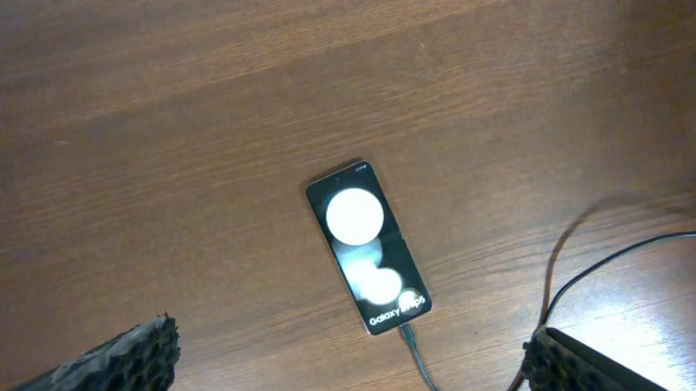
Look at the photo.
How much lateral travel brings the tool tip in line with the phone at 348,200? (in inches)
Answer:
0.5in left
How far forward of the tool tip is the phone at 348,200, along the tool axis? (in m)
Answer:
0.273m
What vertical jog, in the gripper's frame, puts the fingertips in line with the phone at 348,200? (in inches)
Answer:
3.3in down
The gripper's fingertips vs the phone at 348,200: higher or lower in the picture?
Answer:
lower
